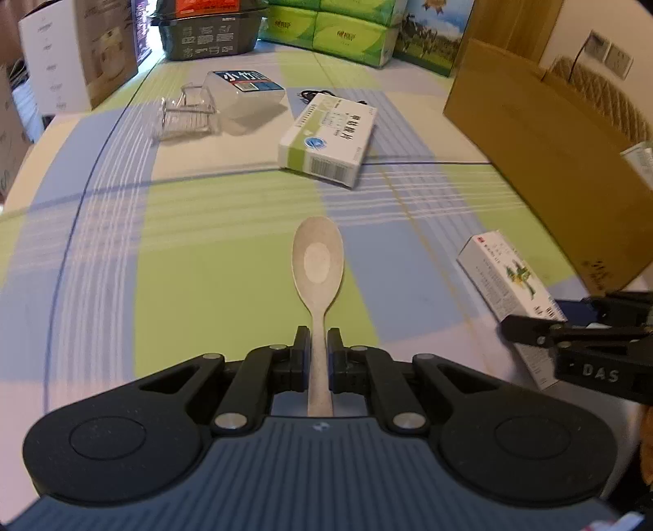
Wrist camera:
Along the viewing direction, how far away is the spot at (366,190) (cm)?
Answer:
26.1 centimeters from the camera.
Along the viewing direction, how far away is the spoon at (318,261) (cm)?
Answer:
20.2 centimeters from the camera.
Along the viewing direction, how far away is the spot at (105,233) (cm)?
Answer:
19.6 centimeters from the camera.
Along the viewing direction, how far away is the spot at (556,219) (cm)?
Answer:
25.5 centimeters from the camera.
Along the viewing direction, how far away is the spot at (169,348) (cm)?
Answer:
15.7 centimeters from the camera.
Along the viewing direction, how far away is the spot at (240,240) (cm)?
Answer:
21.1 centimeters from the camera.
